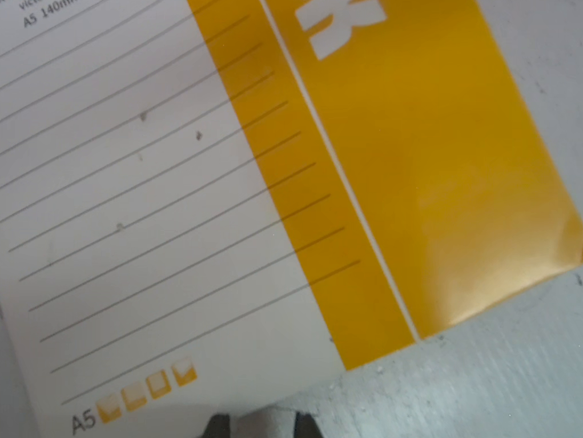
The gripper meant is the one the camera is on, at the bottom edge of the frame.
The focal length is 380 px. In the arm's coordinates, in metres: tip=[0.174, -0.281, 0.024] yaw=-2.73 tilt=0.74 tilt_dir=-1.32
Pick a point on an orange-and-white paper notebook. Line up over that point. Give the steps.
Orange-and-white paper notebook: pixel (262, 180)
Going straight down, the gripper lands at: (252, 423)
Offset right in the picture ≈ 0.003 m
Offset up in the picture ≈ 0.066 m
Picture right, in the arm's axes = (cos(yaw), sin(yaw)) = (cos(-2.73), sin(-2.73)) = (-0.916, -0.400)
Picture up, in the arm's axes = (-sin(yaw), cos(yaw)) = (0.400, -0.916)
Move = offset right · picture right + offset up · picture up = 0.003 · (-0.916, -0.400) + 0.066 · (0.400, -0.916) = (0.024, -0.062) m
New position = tip + move = (0.174, -0.281) + (0.024, -0.062) = (0.198, -0.343) m
Length of the move = √(0.024² + (-0.062)²) = 0.066 m
Lined up before the move (within 0.02 m)? 0.066 ≥ 0.02, so no
